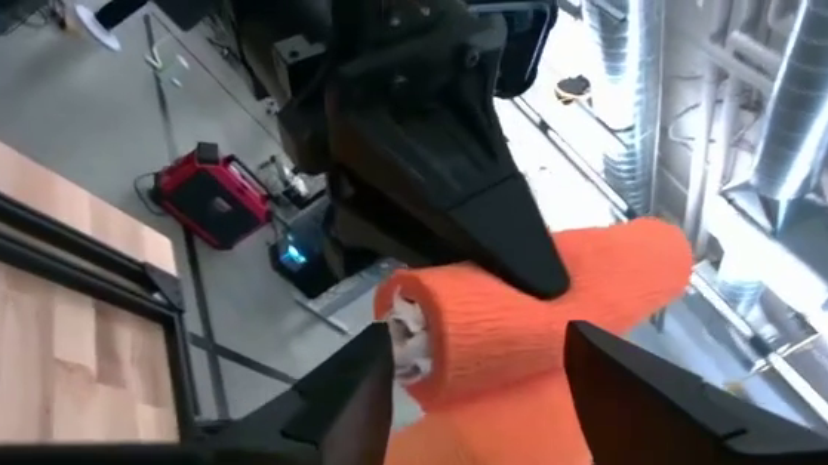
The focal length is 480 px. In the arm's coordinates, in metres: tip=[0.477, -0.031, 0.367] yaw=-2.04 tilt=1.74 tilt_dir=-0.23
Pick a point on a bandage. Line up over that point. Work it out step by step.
Bandage: at (535, 326)
Going straight down, the gripper lands at: (458, 356)
Error right in the image ~ 0.008 m
Error up in the image ~ 0.014 m
Image right, in the arm's axes = (cos(yaw), sin(yaw)) = (cos(-2.04), sin(-2.04)) = (-0.452, -0.892)
Image up, in the arm's axes = (-sin(yaw), cos(yaw)) = (0.892, -0.452)
Move = error right * image right + error up * image up = 0.008 * (-0.452, -0.892) + 0.014 * (0.892, -0.452) = (0.009, -0.013) m
New position = tip + move = (0.477, -0.031) + (0.009, -0.013) = (0.486, -0.044) m
Length of the move = sqrt(0.009**2 + (-0.013)**2) = 0.016 m
Lined up before the move (within 0.02 m)? 0.016 < 0.02, so yes
